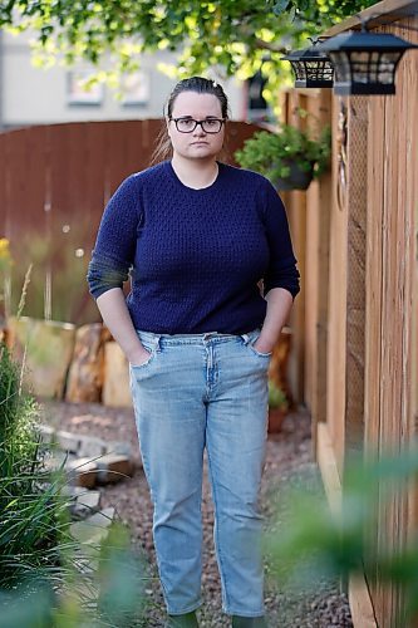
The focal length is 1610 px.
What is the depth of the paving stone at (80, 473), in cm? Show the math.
Edge pixels: (66, 472), (98, 472)
True size ≈ 12.7 cm
Size in the image = 98 - 66 = 32 px
Depth = focal length · true size / size in the image = 1610 · 12.7 / 32 = 639.0 cm
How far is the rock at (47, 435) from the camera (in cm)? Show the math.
Edge pixels: (46, 425), (46, 443)
True size ≈ 7.0 cm
Size in the image = 443 - 425 = 18 px
Depth = focal length · true size / size in the image = 1610 · 7.0 / 18 = 626.1 cm
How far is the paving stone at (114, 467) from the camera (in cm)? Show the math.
Edge pixels: (97, 469), (133, 469)
True size ≈ 15.1 cm
Size in the image = 133 - 97 = 36 px
Depth = focal length · true size / size in the image = 1610 · 15.1 / 36 = 675.3 cm
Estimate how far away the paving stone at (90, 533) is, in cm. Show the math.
Edge pixels: (70, 533), (115, 512)
True size ≈ 14.1 cm
Size in the image = √((115 - 70)² + (533 - 512)²) = 50 px
Depth = focal length · true size / size in the image = 1610 · 14.1 / 50 = 454.0 cm
